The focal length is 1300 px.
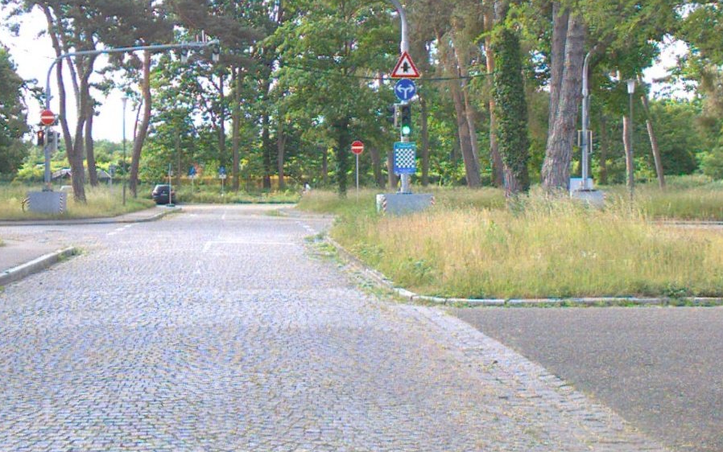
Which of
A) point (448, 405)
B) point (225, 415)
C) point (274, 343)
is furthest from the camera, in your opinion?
point (274, 343)

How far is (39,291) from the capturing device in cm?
1853

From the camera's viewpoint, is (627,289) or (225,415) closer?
(225,415)

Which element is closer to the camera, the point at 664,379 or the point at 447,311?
the point at 664,379

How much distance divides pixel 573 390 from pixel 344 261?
16.5m

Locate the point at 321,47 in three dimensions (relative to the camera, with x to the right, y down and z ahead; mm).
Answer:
(-2013, -8523, 65087)

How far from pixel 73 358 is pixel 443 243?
1028 centimetres

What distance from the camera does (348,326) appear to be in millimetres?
13794

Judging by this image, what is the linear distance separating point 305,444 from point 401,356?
4.06 metres

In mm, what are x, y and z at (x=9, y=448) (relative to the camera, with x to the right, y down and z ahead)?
(-2023, 1223, 7387)

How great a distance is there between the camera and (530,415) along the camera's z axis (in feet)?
29.9

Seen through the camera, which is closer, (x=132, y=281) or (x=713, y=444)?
(x=713, y=444)

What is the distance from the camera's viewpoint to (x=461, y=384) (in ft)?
33.6

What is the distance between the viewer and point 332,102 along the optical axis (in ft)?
218

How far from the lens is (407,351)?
12.0 metres

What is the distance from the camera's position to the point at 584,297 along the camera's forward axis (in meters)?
17.2

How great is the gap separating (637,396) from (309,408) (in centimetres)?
251

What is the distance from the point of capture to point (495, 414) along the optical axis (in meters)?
9.00

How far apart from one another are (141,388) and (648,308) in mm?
8560

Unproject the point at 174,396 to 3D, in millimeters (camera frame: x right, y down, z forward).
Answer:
(-1313, 1146, 9080)

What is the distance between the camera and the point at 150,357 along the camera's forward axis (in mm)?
11075

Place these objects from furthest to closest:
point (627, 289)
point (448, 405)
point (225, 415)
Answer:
point (627, 289), point (448, 405), point (225, 415)

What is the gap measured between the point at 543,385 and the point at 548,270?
25.8 feet
